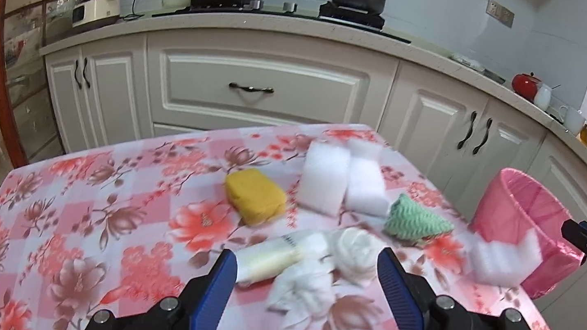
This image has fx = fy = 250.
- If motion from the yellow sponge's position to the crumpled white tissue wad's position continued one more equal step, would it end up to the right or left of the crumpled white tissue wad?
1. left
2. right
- 2
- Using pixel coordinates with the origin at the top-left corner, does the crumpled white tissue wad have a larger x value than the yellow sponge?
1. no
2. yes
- 2
